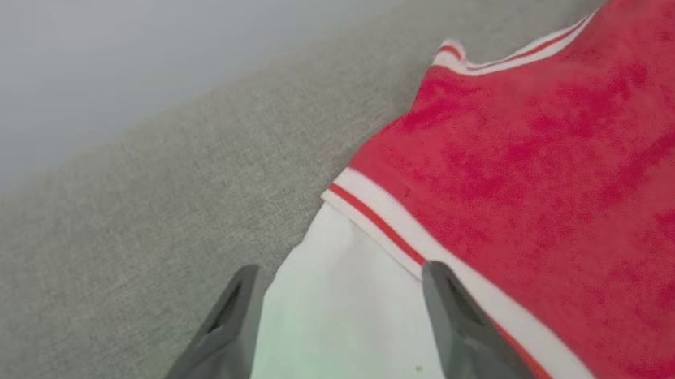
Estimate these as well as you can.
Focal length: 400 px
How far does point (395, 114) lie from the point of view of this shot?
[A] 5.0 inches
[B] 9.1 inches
[B] 9.1 inches
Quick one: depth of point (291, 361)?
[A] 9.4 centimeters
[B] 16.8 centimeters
[B] 16.8 centimeters
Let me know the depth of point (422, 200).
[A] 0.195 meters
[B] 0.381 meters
[A] 0.195 meters
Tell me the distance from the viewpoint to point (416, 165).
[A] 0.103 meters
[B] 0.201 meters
[B] 0.201 meters
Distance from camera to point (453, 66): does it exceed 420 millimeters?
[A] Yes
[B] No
[B] No
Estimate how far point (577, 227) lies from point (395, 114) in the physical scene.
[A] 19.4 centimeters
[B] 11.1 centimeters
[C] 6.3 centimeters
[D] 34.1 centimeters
[B] 11.1 centimeters
